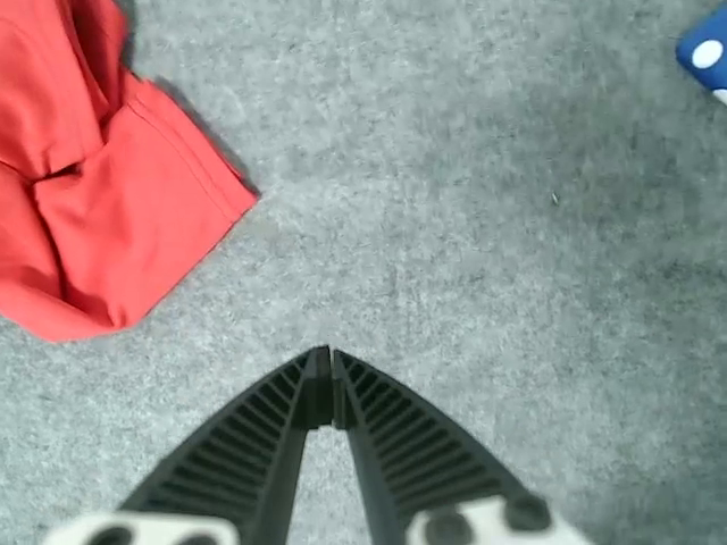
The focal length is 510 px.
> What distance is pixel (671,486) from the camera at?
roughly 10 inches
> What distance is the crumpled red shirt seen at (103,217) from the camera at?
roughly 11 inches
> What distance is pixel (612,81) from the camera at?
roughly 10 inches
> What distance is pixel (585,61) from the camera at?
roughly 10 inches
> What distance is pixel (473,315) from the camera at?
roughly 11 inches
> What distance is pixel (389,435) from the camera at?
roughly 4 inches
